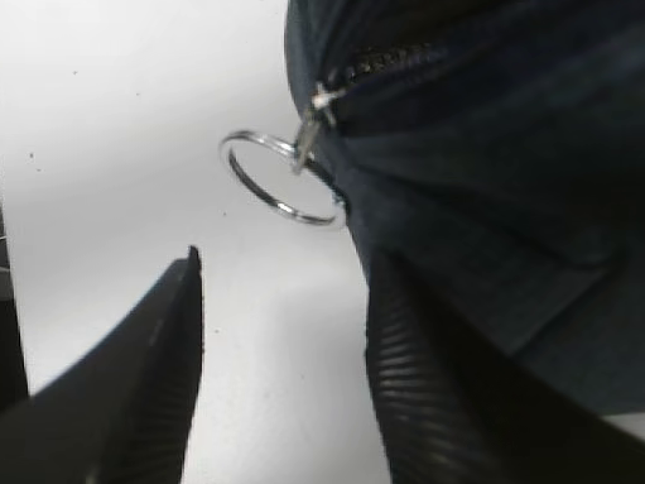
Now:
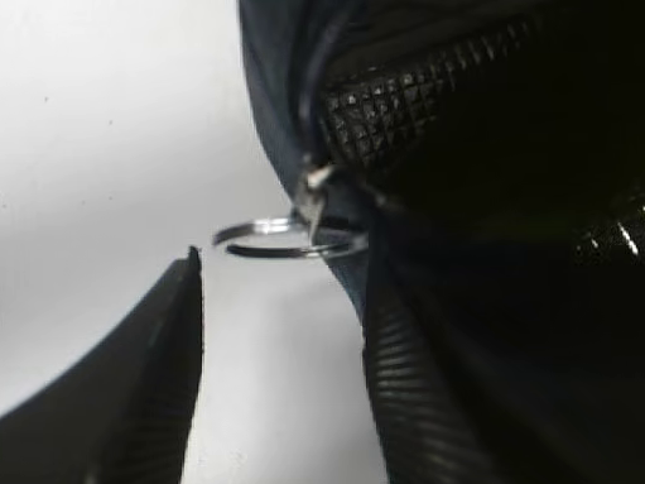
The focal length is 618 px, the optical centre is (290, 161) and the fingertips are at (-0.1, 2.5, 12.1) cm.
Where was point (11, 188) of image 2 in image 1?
[46, 156]
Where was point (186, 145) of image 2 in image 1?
[210, 114]
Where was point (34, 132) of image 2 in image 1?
[65, 103]
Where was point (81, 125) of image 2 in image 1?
[109, 97]
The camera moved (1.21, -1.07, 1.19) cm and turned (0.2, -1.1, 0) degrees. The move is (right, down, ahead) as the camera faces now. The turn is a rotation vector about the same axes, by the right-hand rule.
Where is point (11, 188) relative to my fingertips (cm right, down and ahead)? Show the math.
Match in image 1: (46, 156)
Lens distortion: small
With the camera's turn undone = (46, 156) rotated by (-0.2, 1.1, 0) degrees = (60, 158)
Shift in x = 60 - 11 = 49 px
Pixels from centre = 60 - 290 = -230 px
Depth = (focal length * move right - pixels from centre * move ahead) / shift = (618 * 1.21 - (-230) * 1.19) / 49 = (747.78 - (-273.7)) / 49 = 1021.48 / 49 = 20.8 cm
Right of the camera = (x - centre x) * depth / focal length = (11 - 290) * 20.8 / 618 = -9.4 cm
Down from the camera = (y - centre y) * depth / focal length = (188 - 161) * 20.8 / 618 = 0.9 cm
From the fingertips = (right, down, depth) - fingertips = (-9.4, 0.9, 20.8) - (-0.1, 2.5, 12.1) = (-9.3, -1.6, 8.7) cm
Between the fingers? no
